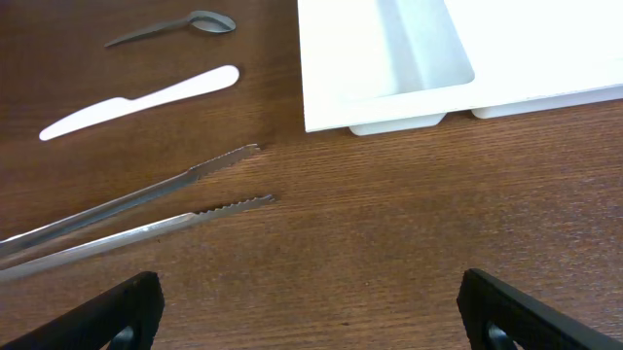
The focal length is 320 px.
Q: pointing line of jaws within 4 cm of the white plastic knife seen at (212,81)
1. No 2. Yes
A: 1.
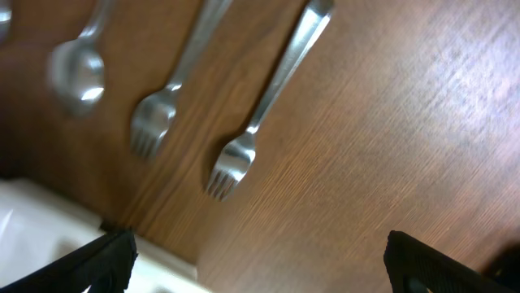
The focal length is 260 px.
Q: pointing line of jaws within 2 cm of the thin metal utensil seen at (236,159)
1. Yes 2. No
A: 2.
